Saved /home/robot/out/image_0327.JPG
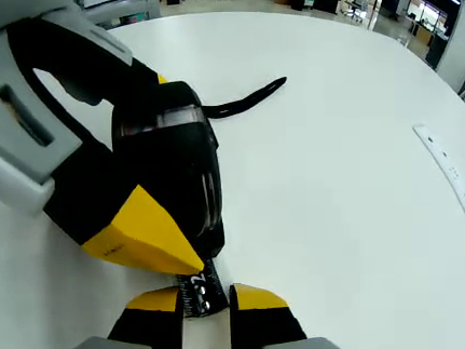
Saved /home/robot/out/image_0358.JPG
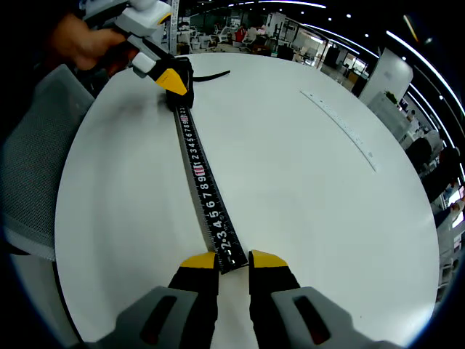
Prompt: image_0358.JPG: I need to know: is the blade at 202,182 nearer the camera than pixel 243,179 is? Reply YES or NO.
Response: YES

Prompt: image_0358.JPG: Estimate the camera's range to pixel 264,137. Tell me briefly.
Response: Estimated at 8.5in.

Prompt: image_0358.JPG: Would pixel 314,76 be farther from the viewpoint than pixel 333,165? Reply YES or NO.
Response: YES

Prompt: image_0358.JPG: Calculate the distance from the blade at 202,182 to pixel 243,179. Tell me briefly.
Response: It's about 1.9in.

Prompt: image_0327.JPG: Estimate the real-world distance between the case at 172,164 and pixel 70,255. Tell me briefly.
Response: Around 4.4in.

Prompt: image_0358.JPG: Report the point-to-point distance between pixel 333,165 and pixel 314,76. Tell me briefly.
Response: Close to 25.2in.

